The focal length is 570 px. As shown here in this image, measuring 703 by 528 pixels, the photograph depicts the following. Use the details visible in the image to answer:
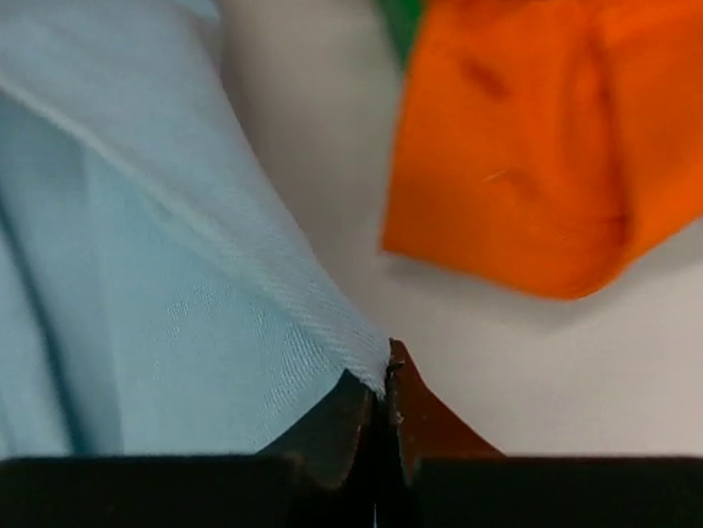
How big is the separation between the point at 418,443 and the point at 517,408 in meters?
0.212

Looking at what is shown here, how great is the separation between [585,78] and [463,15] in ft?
0.196

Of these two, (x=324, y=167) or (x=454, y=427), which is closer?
(x=454, y=427)

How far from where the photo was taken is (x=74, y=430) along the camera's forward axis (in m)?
0.243

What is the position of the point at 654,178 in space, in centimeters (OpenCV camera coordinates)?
(11.4, -3.2, 20.6)

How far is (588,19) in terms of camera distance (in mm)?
249

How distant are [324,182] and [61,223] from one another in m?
0.121

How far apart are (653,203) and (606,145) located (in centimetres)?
3.8

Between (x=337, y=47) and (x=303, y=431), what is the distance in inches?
9.98

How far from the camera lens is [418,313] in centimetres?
28.0

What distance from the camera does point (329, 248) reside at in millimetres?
280

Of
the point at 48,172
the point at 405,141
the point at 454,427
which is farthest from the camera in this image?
the point at 48,172

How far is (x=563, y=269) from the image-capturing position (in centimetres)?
22.5

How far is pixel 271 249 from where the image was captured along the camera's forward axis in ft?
0.515

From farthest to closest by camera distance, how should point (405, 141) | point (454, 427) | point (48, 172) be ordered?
1. point (48, 172)
2. point (405, 141)
3. point (454, 427)

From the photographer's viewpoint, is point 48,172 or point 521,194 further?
point 48,172

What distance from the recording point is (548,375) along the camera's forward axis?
0.284 meters

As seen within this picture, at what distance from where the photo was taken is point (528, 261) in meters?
0.226

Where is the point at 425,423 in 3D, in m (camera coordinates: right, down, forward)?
(0.013, 0.027, 0.093)

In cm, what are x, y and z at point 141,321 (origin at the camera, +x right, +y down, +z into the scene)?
(-8.3, 2.3, 22.9)

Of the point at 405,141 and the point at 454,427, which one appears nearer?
the point at 454,427

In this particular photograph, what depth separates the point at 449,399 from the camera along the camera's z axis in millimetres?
274

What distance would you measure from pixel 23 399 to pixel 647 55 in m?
0.301
